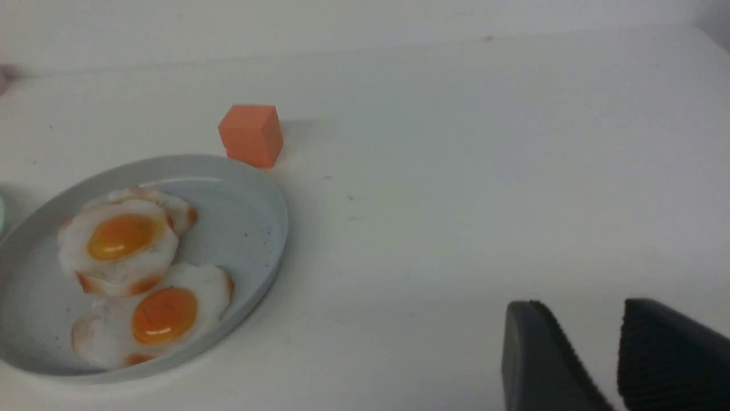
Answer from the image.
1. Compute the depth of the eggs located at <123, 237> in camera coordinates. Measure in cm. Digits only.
32.2
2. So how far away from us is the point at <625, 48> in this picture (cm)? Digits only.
50.2
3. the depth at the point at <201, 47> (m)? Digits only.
0.543
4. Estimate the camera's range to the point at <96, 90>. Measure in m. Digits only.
0.516
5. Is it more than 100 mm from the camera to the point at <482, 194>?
Yep
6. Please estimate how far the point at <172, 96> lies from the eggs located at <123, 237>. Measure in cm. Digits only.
22.1
